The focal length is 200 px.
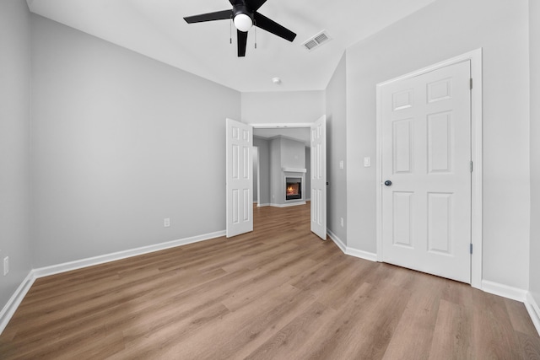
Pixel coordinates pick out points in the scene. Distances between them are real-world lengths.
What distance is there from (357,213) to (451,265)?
3.15ft

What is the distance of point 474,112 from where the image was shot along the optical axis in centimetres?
171

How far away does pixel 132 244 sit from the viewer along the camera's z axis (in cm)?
256

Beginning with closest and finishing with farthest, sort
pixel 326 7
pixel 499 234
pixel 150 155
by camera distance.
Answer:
pixel 499 234 → pixel 326 7 → pixel 150 155

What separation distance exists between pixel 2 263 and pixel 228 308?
166 cm

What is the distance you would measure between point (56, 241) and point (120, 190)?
754 mm

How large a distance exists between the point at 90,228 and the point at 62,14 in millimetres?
2290

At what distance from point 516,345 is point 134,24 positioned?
4128 mm

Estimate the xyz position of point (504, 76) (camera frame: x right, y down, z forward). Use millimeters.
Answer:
(1905, -844, 1589)

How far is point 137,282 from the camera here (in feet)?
6.13

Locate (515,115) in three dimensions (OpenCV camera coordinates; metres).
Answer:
(1.94, -0.52, 1.55)

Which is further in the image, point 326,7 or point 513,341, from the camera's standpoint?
point 326,7

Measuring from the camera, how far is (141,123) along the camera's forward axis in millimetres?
2645

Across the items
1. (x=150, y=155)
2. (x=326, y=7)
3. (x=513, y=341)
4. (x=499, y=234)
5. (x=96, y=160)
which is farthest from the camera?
(x=150, y=155)

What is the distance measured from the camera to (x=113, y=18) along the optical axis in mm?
2096

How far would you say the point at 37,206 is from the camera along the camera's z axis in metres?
1.99

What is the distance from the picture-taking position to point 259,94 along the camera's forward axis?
3836 millimetres

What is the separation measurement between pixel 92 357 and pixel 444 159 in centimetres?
300

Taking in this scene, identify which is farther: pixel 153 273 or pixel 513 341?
pixel 153 273

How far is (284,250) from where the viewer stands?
2.68 m

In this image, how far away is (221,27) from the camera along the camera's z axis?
2.23 meters

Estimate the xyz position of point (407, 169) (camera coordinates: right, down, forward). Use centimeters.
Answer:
(147, -12, 209)

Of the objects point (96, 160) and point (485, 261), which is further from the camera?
point (96, 160)
